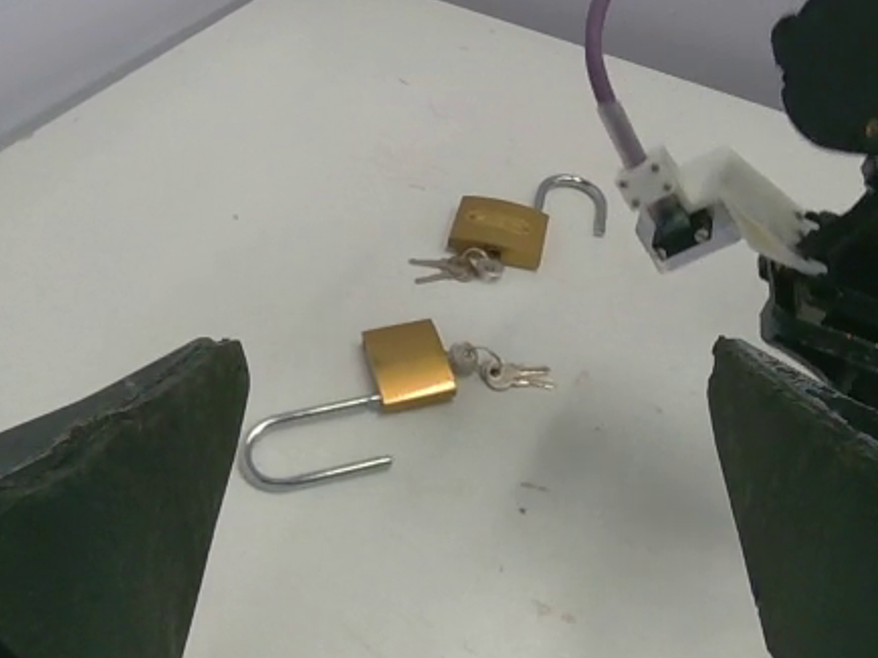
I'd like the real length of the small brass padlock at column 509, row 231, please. 6.5 centimeters
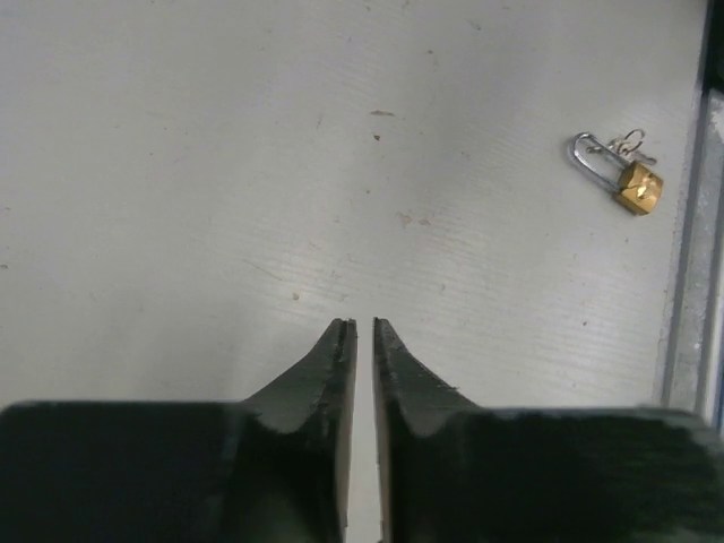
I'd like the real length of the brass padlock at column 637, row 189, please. 7.4 centimeters
